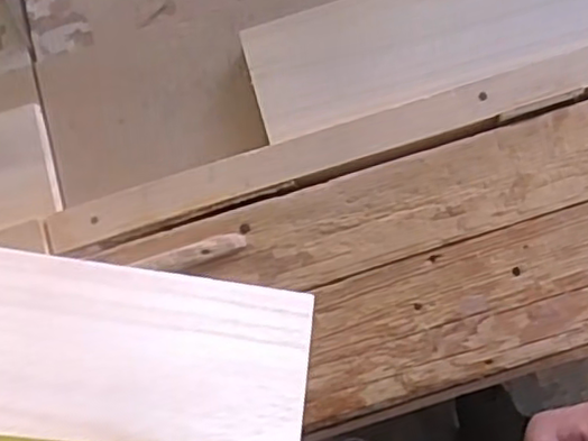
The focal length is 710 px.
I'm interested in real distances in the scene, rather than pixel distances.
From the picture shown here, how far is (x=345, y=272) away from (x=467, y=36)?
0.663ft

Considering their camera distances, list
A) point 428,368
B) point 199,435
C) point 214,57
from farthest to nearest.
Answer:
1. point 214,57
2. point 428,368
3. point 199,435

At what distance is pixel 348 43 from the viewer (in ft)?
1.820

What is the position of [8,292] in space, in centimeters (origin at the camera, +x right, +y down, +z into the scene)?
(-13.0, 3.2, 36.1)

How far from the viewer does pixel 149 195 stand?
0.553 m

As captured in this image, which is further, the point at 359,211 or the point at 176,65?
the point at 176,65

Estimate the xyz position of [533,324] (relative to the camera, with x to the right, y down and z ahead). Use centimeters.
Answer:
(17.6, 7.6, 50.8)

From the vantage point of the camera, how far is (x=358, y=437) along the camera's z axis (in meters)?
1.261

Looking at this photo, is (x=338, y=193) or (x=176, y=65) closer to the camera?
(x=338, y=193)

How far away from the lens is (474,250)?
513 millimetres

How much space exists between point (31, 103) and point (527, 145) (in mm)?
393

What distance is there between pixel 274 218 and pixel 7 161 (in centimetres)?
21.8

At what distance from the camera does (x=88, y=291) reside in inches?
14.41

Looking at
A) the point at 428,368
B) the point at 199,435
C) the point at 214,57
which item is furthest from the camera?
the point at 214,57

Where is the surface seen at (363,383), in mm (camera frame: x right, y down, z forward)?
(53, 118, 529)

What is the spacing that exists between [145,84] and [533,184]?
323 millimetres

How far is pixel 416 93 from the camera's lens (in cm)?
52.1

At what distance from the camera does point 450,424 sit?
48.10 inches

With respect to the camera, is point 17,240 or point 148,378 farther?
point 17,240

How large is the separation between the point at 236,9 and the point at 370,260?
240 millimetres

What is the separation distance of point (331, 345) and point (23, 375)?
0.235m

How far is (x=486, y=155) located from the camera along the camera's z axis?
1.670 ft

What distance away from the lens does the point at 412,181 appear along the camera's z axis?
1.699 feet
